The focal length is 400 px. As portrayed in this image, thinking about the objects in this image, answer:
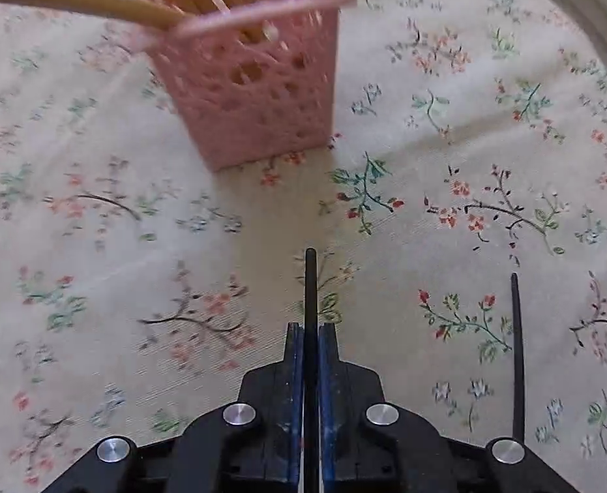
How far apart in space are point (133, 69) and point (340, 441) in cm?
25.0

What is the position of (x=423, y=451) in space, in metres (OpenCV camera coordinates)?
(0.023, 0.040, 0.068)

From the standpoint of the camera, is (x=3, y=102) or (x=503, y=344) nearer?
(x=503, y=344)

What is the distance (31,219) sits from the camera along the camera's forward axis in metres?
0.203

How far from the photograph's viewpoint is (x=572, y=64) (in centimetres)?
22.7

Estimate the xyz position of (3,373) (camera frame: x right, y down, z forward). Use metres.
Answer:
(-0.171, 0.073, 0.174)

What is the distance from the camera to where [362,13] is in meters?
0.243

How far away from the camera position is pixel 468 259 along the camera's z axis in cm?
18.7

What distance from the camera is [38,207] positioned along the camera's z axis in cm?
20.5

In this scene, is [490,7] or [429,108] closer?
[429,108]

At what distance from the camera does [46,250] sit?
0.644ft

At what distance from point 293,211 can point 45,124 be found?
184 millimetres

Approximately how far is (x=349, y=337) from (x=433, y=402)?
0.165ft

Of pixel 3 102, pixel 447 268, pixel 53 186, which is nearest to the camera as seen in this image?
pixel 447 268

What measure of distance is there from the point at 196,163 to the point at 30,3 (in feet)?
0.482

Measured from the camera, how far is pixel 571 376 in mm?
167

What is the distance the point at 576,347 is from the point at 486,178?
0.105 m

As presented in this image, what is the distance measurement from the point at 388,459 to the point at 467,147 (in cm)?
18.3

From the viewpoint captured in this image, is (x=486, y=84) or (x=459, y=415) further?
(x=486, y=84)

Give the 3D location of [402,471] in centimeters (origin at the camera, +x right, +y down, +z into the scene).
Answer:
(1.8, 4.1, 6.4)

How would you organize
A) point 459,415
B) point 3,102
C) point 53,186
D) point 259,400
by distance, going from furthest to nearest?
point 3,102, point 53,186, point 459,415, point 259,400

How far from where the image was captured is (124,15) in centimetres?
9.3

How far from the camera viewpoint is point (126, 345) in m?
0.179
